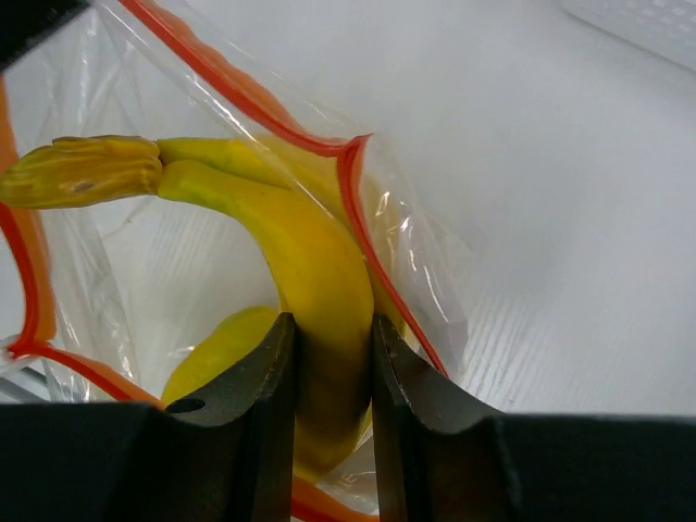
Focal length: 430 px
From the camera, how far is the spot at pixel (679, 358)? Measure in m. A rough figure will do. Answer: 0.27
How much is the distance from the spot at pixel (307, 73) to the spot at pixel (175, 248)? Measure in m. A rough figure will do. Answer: 0.16
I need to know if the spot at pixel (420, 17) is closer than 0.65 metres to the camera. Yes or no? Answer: Yes
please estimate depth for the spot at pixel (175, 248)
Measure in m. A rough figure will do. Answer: 0.31
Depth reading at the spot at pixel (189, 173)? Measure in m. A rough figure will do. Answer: 0.13
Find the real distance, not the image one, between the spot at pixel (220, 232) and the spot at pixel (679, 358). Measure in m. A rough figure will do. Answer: 0.31
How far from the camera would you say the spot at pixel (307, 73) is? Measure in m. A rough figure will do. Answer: 0.31
